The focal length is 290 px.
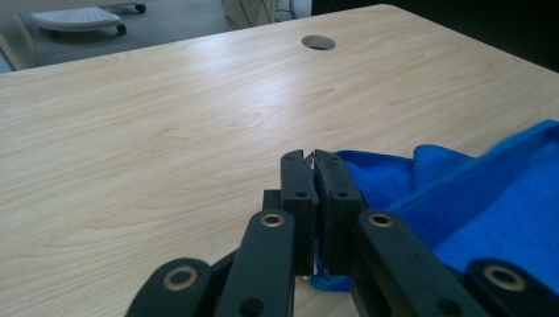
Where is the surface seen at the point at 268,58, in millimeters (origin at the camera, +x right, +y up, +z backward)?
(-15, 126, -362)

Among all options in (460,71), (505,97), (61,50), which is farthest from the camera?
(61,50)

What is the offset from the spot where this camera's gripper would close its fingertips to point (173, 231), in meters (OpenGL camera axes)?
(-0.079, -0.040, -0.073)

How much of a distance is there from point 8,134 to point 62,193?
9.3 centimetres

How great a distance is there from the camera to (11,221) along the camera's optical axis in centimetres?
18.4

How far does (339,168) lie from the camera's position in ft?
0.35

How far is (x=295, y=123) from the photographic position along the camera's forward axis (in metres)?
0.27

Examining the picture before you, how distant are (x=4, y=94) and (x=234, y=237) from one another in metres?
0.27

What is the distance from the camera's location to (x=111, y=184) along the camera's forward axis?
0.21 m

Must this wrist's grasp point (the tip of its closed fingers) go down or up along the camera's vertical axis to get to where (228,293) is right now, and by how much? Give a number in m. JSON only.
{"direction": "down", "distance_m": 0.016}

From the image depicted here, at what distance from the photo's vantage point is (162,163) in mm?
228

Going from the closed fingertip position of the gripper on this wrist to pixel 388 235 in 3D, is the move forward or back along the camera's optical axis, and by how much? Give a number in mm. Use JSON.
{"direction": "back", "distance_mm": 47}

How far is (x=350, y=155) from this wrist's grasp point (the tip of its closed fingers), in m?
0.12

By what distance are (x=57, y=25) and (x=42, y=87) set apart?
160.7 centimetres

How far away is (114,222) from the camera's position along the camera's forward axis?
0.19 meters

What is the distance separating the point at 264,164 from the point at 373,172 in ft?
0.29

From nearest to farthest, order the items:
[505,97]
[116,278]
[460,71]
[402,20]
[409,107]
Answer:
[116,278]
[409,107]
[505,97]
[460,71]
[402,20]

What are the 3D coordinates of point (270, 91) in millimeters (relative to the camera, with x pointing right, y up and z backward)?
(-10, 72, -310)

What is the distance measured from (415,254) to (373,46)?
0.41 metres

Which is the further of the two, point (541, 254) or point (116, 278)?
point (541, 254)

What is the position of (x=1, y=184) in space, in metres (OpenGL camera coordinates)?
(-0.198, -0.018, -0.203)

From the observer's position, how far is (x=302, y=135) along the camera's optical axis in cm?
26.4

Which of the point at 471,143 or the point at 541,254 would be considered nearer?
the point at 541,254

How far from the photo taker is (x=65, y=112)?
26.1cm

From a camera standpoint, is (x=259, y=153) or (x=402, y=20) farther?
(x=402, y=20)

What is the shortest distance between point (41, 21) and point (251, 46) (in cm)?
170.3

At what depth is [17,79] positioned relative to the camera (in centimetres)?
29.1
